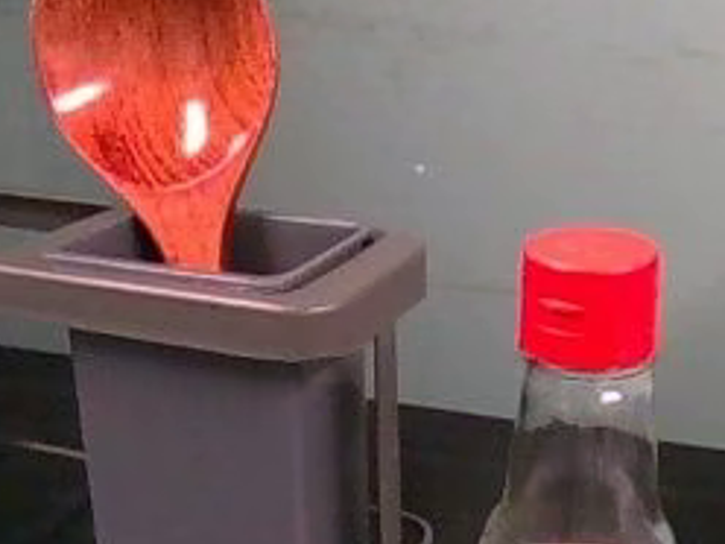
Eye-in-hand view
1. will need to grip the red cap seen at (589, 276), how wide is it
~0.027 m
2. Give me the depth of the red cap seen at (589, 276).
~0.224 m
